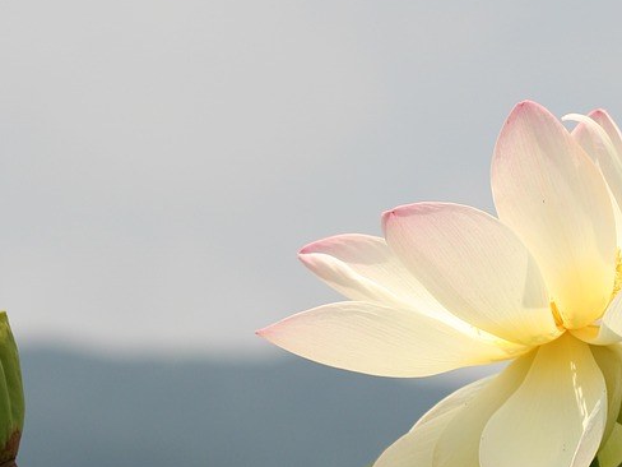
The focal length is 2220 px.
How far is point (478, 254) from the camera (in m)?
0.868
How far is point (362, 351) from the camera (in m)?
0.875
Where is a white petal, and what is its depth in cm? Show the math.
Location: (385, 340)
Edge pixels: (261, 329), (519, 352)
Apparent size = √((519 - 261)² + (352 - 329)²) = 259 px
Actual size ≈ 10.3 cm
Distance from the camera = focal length × actual size / apparent size = 2220 × 10.3 / 259 = 88.3 cm
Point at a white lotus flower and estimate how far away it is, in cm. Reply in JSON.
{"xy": [551, 322], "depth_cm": 88.7}
